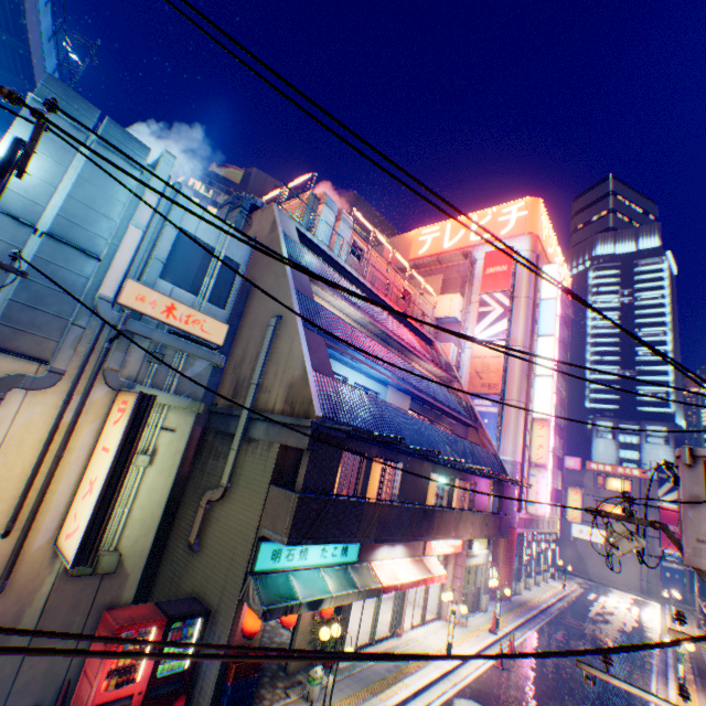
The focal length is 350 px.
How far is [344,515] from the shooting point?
10.3m

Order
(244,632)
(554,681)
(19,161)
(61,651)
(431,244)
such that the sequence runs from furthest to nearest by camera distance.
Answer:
(431,244)
(554,681)
(244,632)
(19,161)
(61,651)

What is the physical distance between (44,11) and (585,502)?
62650 millimetres

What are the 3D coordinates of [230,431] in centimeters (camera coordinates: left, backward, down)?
(408, -1171, 262)

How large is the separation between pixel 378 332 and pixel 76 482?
1485 cm

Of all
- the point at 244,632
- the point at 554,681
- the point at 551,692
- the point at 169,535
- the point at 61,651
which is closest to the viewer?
the point at 61,651

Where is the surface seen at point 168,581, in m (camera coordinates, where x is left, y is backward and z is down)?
(5.73, -10.95, 7.10)

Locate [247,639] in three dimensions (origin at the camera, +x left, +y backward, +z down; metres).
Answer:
(2.91, -9.77, 7.92)

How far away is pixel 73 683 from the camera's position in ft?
25.5

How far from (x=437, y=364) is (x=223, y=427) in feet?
51.6

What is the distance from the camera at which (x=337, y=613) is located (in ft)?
40.9

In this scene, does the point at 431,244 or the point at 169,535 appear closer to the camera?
the point at 169,535

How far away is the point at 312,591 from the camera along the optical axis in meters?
10.0

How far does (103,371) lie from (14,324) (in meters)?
1.89

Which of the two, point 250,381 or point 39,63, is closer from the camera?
point 250,381

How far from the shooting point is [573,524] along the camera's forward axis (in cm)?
4222

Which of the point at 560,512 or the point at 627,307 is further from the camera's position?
the point at 627,307

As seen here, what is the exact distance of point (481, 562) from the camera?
2023cm

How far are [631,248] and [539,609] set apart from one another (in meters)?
80.1

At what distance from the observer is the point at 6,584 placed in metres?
6.86

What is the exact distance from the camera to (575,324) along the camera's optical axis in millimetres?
76562

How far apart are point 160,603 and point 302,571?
12.0 feet

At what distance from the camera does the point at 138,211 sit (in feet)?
28.4
